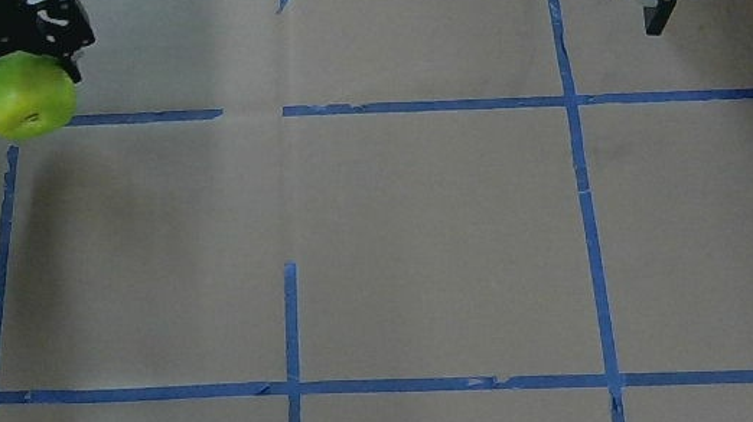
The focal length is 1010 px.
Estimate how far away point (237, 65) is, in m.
0.906
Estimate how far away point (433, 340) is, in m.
0.796
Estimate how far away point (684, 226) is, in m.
0.824
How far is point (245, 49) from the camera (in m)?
0.911
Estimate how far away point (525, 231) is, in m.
0.829
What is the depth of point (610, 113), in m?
0.868
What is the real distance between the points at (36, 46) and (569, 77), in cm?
45.5
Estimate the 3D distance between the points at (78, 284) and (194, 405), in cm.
13.9
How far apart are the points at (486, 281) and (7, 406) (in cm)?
39.3
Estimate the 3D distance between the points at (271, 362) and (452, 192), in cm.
20.5
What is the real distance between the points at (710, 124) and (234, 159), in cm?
40.8
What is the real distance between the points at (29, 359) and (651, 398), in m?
0.484
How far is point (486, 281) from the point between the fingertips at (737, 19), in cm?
32.5
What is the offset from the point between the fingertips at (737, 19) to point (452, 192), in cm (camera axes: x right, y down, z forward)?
-10.4, 11.4, 28.7
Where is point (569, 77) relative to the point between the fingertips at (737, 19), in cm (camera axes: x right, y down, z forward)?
0.5, 1.5, 32.6
